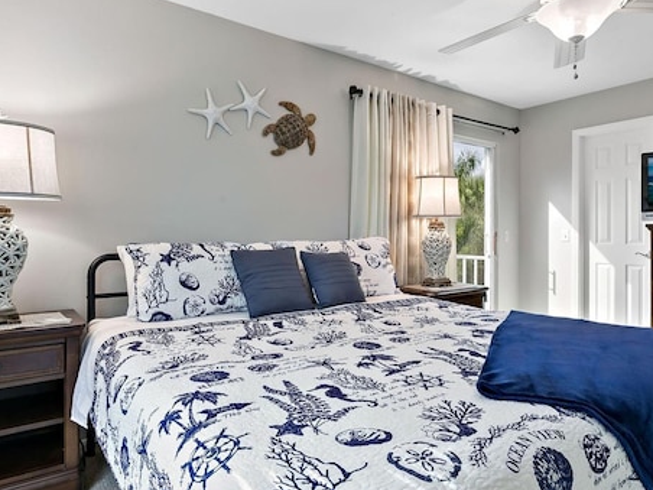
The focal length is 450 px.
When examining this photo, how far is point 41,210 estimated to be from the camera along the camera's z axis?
88.7 inches

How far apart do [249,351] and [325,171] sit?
6.45 ft

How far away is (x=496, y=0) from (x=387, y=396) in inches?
94.1

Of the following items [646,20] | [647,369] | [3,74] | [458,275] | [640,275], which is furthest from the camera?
[458,275]

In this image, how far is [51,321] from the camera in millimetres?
1936

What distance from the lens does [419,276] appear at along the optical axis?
3.91 metres

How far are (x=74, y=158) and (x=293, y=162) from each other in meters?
1.38

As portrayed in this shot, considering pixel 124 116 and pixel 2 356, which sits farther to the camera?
pixel 124 116

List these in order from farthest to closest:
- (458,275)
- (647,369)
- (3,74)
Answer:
(458,275) → (3,74) → (647,369)

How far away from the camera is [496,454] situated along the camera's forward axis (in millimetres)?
886

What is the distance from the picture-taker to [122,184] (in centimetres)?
249

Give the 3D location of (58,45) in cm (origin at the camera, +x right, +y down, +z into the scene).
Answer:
(-140, -104, 228)

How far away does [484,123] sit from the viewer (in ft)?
14.8

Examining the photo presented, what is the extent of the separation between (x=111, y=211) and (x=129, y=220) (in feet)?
0.33

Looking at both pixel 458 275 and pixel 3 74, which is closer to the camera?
pixel 3 74

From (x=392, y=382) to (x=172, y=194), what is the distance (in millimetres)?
1881

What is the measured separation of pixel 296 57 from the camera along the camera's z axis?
3.15 m

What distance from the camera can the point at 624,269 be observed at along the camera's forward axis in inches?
166

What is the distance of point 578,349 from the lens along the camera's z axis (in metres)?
1.46

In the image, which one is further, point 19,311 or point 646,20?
point 646,20

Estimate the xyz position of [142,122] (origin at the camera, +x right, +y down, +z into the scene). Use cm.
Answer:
(-106, -71, 254)

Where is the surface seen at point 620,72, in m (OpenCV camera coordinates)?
(2.48, -1.45, 3.76)

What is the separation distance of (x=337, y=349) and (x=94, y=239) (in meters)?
1.54
